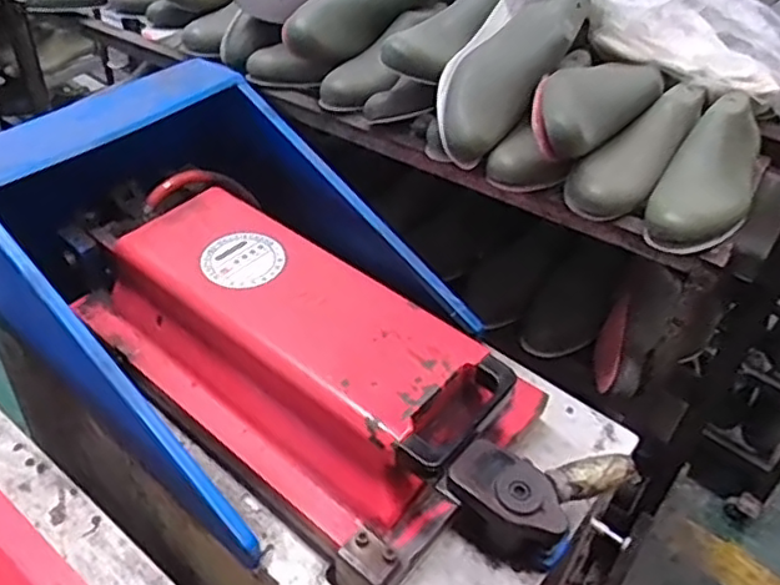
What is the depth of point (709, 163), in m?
0.761
